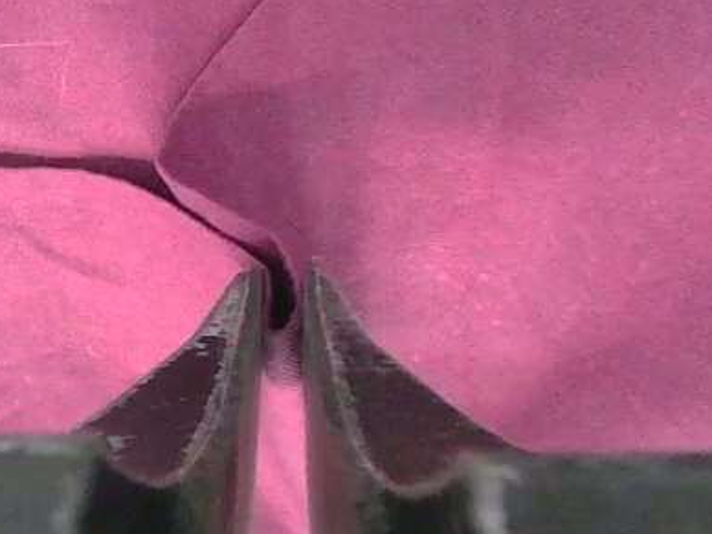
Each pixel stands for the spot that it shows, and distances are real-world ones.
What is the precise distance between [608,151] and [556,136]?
0.01m

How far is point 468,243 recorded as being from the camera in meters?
0.19

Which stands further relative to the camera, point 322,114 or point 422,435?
point 322,114

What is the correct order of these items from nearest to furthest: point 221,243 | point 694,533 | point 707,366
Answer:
point 694,533 < point 221,243 < point 707,366

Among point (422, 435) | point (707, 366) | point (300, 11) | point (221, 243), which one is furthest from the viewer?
point (707, 366)

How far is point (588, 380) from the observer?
213 millimetres

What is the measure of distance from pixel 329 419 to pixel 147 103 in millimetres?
108

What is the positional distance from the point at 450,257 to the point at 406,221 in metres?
0.01

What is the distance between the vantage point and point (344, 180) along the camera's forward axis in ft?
0.59

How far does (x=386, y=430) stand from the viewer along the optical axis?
8.0 cm

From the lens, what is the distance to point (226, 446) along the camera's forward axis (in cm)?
7.3

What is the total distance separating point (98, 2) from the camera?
15.7cm

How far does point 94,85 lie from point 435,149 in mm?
77

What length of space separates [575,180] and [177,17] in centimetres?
9.6

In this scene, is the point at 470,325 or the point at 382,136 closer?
the point at 382,136

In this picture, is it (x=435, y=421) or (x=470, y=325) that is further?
(x=470, y=325)

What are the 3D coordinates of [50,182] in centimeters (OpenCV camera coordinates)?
(-7.0, -1.9, 17.6)

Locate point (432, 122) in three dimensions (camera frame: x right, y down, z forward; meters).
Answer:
(0.017, -0.032, 0.176)

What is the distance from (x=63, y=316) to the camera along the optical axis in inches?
7.61

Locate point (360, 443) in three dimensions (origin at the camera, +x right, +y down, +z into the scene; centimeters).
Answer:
(0.0, 1.6, 7.5)

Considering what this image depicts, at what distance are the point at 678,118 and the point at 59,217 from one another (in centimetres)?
14.2

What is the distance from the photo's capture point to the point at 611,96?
0.576 feet

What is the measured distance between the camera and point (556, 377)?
0.21 m
